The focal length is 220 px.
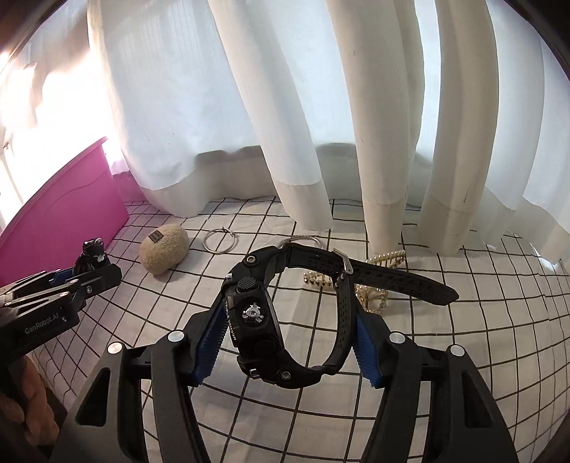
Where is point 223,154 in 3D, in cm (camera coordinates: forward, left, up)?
(31.7, 9.9, 14.0)

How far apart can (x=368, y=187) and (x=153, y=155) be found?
298 millimetres

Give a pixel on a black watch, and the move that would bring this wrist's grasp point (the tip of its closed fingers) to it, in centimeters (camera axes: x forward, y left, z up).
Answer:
[271,317], offset (-4.2, 0.7, 0.5)

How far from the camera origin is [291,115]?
7.06 inches

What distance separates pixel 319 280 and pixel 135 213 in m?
0.416

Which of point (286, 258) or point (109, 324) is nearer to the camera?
point (286, 258)

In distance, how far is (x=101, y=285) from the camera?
0.119 metres

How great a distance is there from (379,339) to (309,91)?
27.8 cm

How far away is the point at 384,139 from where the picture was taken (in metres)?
0.155

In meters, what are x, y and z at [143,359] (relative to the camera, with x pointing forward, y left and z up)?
(0.062, 0.055, -0.045)

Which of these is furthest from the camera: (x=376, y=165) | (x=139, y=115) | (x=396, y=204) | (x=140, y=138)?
(x=140, y=138)

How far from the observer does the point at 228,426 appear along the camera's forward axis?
0.422ft

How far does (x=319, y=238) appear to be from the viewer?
10.64 inches

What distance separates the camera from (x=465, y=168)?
14.5cm

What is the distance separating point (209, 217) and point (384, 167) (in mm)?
267

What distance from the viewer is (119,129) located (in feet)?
0.746

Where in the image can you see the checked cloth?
(498, 347)

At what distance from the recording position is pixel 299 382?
0.265ft

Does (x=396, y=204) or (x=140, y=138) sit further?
(x=140, y=138)
